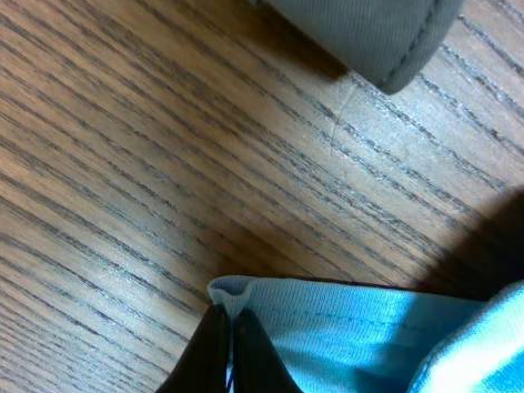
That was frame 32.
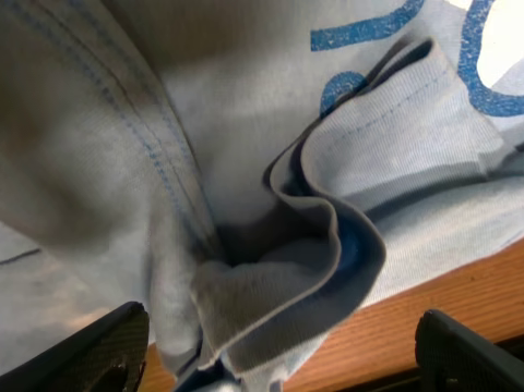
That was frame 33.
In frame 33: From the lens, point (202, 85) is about 91mm away.
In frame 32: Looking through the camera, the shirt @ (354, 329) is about 95mm away.
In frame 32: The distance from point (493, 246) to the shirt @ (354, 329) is 40mm.
